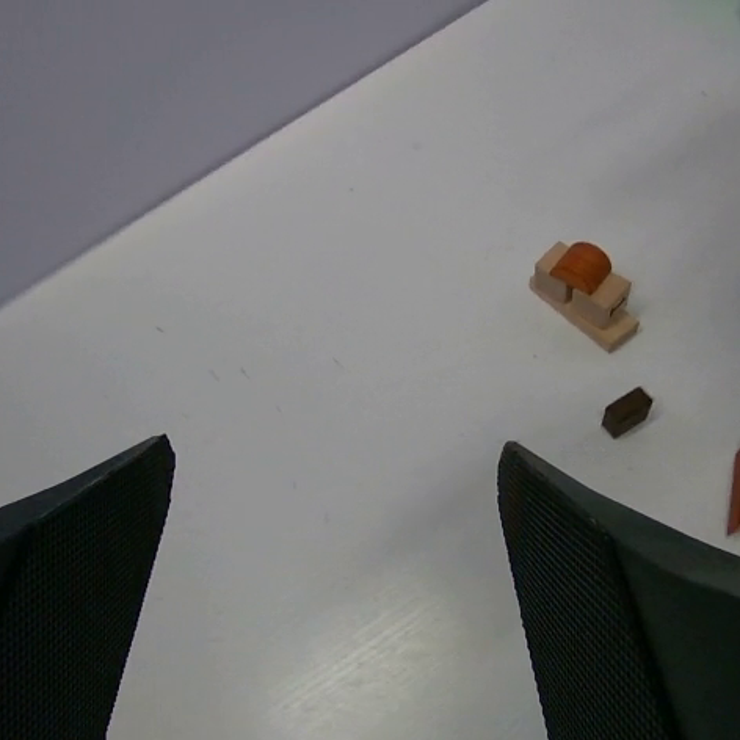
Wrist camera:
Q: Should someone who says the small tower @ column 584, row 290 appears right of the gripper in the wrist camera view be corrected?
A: No.
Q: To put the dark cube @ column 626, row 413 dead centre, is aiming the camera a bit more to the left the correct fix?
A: No.
